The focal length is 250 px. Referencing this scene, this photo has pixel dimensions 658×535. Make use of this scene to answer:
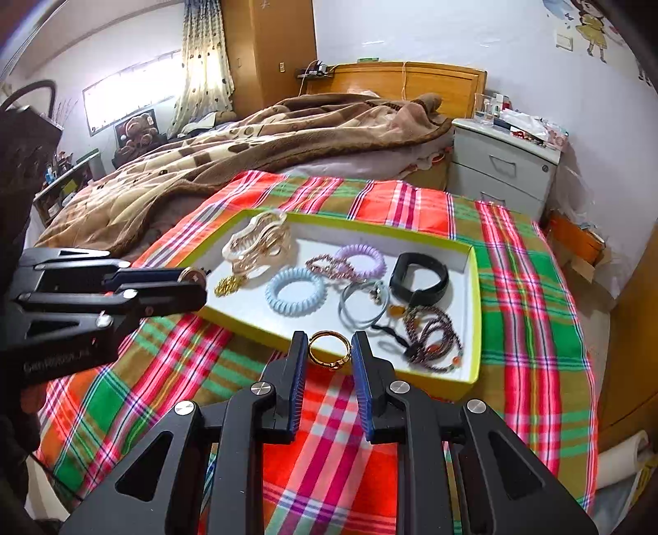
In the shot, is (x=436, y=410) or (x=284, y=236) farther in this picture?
(x=284, y=236)

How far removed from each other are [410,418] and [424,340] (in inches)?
5.11

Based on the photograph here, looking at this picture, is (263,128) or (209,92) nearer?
(263,128)

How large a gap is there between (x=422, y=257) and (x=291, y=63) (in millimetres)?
2156

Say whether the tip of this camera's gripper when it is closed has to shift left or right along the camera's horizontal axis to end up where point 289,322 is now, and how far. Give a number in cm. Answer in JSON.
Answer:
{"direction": "left", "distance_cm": 3.3}

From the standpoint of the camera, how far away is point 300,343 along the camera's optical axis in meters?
0.109

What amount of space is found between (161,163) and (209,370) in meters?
1.156

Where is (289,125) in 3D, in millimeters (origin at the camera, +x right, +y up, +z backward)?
(-167, 662, -963)

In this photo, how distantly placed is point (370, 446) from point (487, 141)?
0.903 metres

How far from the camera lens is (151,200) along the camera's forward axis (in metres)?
0.571

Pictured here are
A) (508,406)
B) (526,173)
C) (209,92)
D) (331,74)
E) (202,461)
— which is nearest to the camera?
(202,461)

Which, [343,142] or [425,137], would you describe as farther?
[425,137]

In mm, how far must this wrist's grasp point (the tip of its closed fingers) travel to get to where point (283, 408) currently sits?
58

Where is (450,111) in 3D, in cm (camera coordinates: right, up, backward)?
(61.5, 82.3, -96.0)

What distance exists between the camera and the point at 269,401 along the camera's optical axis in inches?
2.93

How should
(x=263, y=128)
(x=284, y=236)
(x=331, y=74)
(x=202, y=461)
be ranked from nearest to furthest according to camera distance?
(x=202, y=461), (x=284, y=236), (x=263, y=128), (x=331, y=74)

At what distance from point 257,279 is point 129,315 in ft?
0.548

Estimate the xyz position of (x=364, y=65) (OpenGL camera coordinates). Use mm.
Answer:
(240, 1377, -1220)

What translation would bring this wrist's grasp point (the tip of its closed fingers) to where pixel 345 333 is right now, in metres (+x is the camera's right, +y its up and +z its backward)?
(0.013, -0.010, -0.071)

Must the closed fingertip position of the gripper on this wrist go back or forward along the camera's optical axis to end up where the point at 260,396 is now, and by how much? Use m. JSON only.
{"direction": "back", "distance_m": 0.055}

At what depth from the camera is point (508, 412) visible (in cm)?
13.5

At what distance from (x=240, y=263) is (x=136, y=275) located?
0.124m

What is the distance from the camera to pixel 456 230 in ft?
0.986

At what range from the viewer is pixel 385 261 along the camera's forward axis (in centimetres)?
26.2

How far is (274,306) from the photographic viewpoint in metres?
0.219

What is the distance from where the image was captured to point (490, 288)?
0.225 m

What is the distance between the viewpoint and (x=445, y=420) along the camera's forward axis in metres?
0.065
